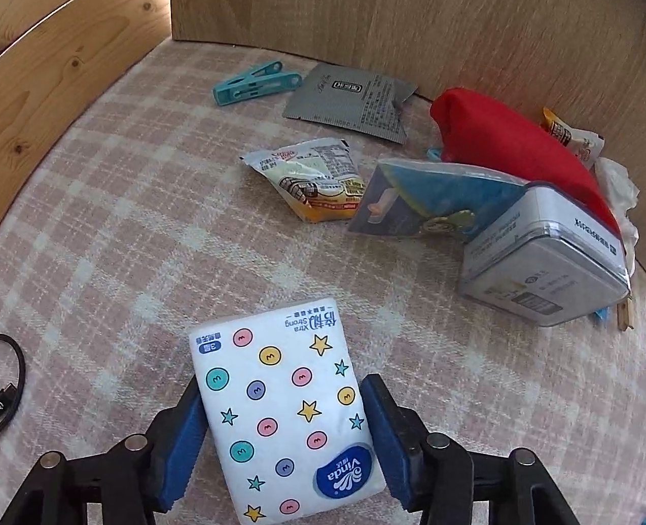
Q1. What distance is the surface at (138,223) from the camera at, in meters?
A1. 0.136

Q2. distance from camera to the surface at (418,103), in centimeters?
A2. 19.5

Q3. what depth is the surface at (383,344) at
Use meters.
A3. 0.128

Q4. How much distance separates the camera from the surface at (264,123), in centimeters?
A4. 16.9

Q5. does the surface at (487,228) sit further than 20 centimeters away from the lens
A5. No

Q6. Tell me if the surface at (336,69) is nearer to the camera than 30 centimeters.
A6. Yes

